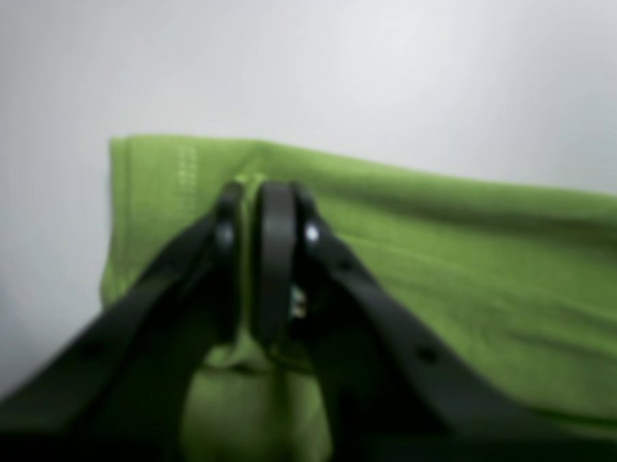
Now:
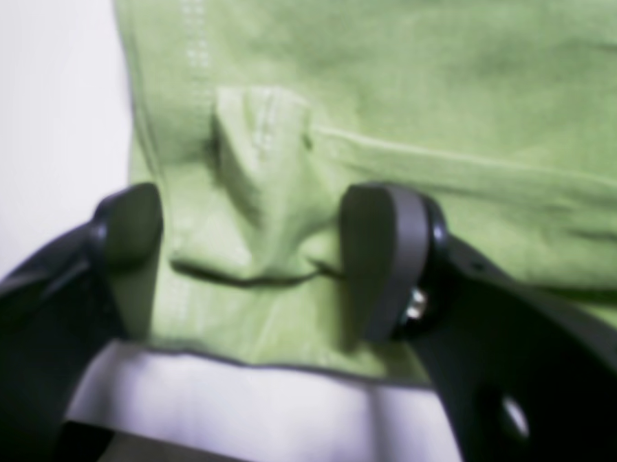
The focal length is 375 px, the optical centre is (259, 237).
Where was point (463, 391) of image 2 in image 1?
on the gripper
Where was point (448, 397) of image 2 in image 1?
on the gripper
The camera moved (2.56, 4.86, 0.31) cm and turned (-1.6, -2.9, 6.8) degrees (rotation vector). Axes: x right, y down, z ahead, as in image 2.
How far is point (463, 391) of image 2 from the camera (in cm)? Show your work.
Match in image 1: it moves with the camera, so can't triangulate
Estimated depth ≈ 7.5 cm
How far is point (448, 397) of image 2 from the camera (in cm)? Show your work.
Match in image 1: it moves with the camera, so can't triangulate
Estimated depth ≈ 7.8 cm
